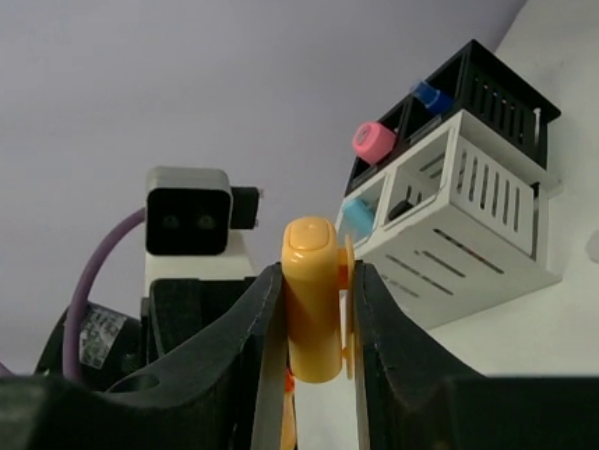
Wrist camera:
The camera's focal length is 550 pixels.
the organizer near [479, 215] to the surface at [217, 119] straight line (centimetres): 42.2
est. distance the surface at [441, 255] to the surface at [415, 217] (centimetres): 4.7
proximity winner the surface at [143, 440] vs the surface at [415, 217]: surface at [143, 440]
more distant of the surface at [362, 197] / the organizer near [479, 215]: surface at [362, 197]
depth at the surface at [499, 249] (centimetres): 42.8
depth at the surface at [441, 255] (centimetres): 45.4
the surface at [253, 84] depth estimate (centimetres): 73.9
